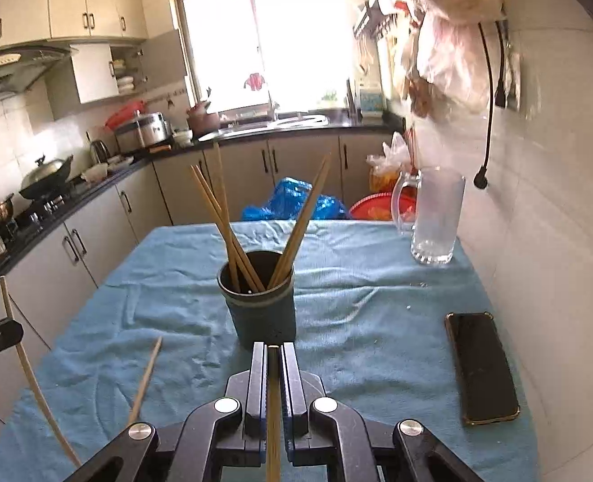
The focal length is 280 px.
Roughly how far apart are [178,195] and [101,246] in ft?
2.093

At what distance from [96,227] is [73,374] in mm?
1024

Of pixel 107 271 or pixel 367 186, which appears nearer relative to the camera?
pixel 107 271

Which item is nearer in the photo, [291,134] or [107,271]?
[107,271]

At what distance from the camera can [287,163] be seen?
1.449 metres

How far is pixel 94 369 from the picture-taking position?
0.289m

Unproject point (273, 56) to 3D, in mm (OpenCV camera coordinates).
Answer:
(-120, -1341, 1667)

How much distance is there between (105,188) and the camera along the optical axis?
111.9 cm

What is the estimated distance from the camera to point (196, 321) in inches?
14.52

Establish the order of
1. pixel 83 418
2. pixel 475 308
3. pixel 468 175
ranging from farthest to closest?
pixel 468 175, pixel 475 308, pixel 83 418

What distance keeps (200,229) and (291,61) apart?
1659mm

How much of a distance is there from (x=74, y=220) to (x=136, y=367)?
1012 millimetres

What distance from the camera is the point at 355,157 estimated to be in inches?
54.66

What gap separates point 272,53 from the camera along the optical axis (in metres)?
1.659

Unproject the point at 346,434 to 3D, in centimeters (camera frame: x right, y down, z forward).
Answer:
(1.4, 4.8, 5.6)

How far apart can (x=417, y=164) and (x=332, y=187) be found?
0.504m

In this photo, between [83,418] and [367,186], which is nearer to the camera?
[83,418]

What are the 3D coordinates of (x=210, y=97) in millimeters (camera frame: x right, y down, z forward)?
(-547, -997, 1636)

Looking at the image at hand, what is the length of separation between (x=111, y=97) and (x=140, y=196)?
0.827 meters

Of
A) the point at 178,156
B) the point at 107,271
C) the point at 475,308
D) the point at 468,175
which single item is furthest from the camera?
the point at 178,156

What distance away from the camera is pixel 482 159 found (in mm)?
556

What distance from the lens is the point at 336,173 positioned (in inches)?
56.96

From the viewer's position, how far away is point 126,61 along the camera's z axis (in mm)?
1559
